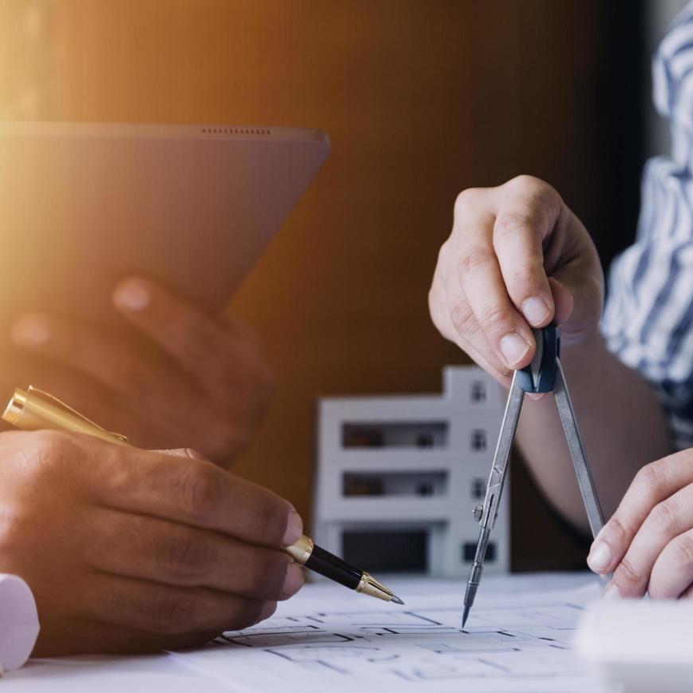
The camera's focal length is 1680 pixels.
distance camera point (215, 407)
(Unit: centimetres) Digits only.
118.6

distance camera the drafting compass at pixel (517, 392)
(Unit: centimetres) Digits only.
79.4

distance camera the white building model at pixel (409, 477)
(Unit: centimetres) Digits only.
120.8

